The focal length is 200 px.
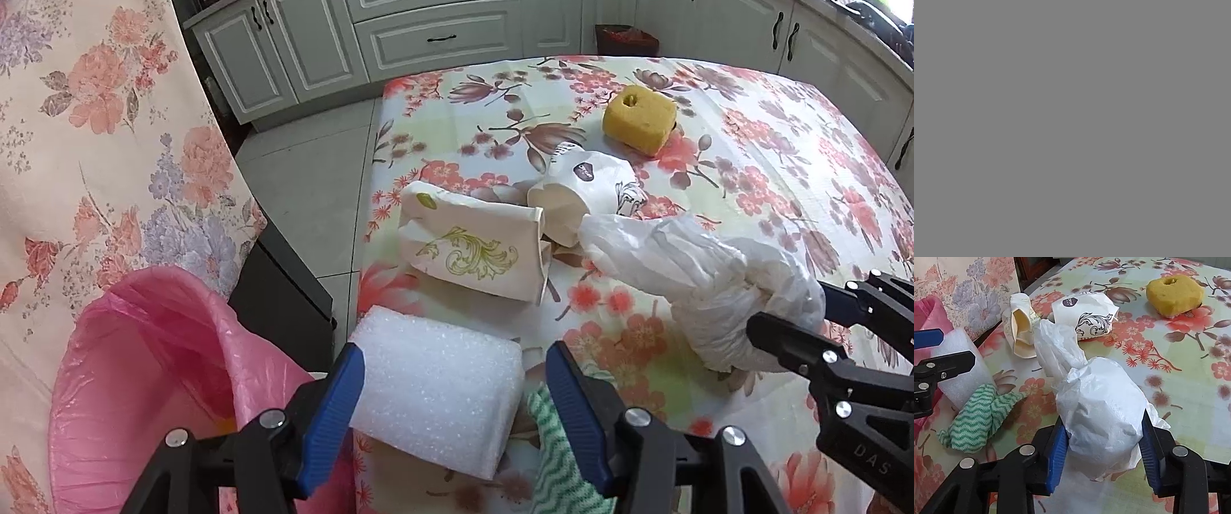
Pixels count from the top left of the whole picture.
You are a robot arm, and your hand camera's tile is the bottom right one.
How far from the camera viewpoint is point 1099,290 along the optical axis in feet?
0.942

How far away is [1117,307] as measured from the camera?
7.86 inches

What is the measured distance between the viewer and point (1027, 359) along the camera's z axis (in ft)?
0.769

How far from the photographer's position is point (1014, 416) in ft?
0.637

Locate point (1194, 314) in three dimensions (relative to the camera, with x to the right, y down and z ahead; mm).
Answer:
(154, -89, 214)

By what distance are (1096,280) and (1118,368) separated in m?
0.249

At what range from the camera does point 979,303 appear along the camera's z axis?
0.537 metres

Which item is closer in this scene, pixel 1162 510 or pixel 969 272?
pixel 1162 510

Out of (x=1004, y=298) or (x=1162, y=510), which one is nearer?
(x=1162, y=510)

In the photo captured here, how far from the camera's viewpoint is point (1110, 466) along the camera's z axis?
10.6 cm

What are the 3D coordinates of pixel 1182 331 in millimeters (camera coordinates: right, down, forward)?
(124, -60, 203)

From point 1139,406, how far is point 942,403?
0.243 meters

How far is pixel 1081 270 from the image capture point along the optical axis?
0.341 metres

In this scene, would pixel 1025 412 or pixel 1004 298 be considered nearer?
pixel 1025 412

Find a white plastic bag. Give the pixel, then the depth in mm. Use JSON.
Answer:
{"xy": [1102, 408], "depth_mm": 99}

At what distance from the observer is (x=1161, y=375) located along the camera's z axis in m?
0.179

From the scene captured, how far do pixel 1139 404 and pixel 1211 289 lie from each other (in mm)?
273

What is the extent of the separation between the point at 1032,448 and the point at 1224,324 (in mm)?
252
